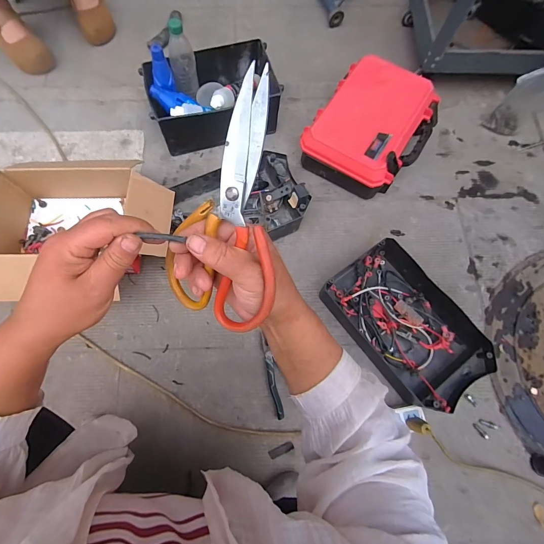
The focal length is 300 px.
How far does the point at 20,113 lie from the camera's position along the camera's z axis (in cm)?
88.1

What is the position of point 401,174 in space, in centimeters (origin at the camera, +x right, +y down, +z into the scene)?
(36.4, -27.2, 89.1)

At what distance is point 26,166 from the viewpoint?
2.383ft

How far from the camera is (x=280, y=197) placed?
2.589ft

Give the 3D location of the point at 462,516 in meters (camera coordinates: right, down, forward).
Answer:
(0.404, 0.525, 0.636)

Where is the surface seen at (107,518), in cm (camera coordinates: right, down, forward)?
(-13.8, 20.6, 23.1)

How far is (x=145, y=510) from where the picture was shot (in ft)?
0.84

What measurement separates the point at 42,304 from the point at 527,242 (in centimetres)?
106.8

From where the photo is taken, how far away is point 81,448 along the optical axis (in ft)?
1.12

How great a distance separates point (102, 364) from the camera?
670mm

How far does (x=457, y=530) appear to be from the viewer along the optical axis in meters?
0.63

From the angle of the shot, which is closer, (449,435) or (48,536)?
(48,536)

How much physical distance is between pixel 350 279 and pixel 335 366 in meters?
0.49

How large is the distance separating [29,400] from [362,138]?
82.3 cm

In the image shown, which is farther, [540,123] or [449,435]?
[540,123]

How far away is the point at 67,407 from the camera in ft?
2.08

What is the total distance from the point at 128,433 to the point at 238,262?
1.123 feet

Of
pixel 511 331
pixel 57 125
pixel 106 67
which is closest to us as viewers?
pixel 511 331

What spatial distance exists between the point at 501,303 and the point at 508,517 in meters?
0.47

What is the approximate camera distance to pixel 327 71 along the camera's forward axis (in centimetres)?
103.8

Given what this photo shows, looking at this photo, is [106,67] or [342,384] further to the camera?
[106,67]

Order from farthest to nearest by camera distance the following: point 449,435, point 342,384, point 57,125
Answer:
point 57,125, point 449,435, point 342,384

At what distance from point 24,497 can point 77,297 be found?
0.15 meters
